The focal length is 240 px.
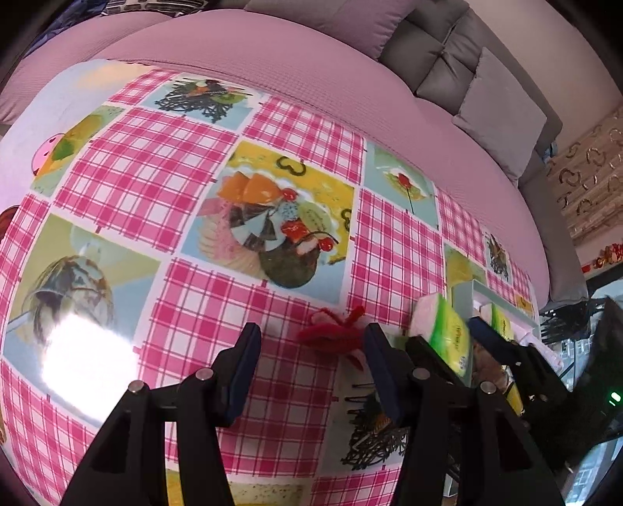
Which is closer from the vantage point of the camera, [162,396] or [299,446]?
[162,396]

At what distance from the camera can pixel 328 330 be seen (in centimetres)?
14.8

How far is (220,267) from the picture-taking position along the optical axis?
14.3 cm

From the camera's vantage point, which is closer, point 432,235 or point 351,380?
point 351,380

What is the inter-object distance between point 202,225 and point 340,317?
4.50 inches

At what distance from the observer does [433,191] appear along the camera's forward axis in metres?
0.284

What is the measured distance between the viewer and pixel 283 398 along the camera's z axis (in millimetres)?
132

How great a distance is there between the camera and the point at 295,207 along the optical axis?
0.181 metres

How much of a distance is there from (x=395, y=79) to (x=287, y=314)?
2.324ft

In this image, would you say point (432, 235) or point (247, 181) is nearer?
point (247, 181)

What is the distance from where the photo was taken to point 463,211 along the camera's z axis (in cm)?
30.8

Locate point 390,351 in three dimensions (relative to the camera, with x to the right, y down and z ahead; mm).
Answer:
(34, 35, 92)

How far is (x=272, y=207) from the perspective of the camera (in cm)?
17.3

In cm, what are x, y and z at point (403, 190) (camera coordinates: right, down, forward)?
(10.9, -9.1, 25.3)

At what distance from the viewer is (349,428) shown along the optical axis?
0.461ft

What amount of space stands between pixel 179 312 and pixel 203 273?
29 millimetres

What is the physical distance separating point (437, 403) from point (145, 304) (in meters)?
0.149

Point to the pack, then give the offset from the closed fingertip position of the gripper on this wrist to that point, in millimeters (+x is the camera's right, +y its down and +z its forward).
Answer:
[448,335], offset (102, 15, 20)
